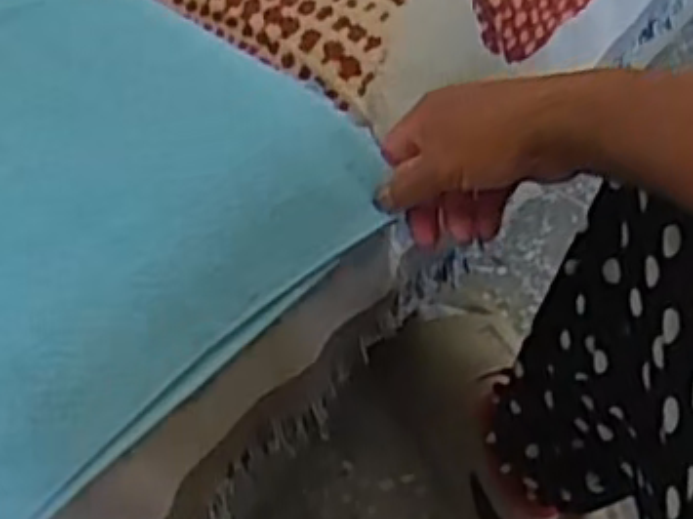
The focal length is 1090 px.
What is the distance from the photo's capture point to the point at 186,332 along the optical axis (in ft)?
1.815

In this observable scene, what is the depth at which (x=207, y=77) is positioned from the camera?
662 mm

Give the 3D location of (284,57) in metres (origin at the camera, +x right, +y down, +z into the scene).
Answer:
(-0.039, -0.126, 0.679)

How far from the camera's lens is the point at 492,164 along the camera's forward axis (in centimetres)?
57.2

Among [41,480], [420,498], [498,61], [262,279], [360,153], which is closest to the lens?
[41,480]

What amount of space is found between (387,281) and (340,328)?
6.2 centimetres

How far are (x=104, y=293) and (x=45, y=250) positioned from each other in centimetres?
4.1

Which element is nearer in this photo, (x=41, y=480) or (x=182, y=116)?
(x=41, y=480)

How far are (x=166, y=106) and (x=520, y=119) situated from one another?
0.676ft

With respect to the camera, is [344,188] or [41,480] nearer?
[41,480]

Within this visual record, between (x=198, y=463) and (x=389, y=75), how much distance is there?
26.1 centimetres

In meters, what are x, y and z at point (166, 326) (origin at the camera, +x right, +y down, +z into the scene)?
(-0.090, 0.034, 0.547)

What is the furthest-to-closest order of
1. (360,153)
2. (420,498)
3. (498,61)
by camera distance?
1. (420,498)
2. (498,61)
3. (360,153)

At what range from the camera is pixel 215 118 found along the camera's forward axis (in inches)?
25.03

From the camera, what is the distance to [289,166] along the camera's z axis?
2.036 ft

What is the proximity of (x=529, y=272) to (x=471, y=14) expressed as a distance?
16.97 inches

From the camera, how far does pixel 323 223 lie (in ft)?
2.006

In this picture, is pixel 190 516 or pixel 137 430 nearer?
pixel 137 430

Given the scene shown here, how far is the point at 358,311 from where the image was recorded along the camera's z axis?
69.5 centimetres

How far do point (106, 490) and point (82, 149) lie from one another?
190 millimetres

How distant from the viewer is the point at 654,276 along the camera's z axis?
22.98 inches

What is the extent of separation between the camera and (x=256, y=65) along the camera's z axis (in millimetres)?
680

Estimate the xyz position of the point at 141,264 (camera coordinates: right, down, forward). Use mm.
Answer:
(-105, 3, 556)
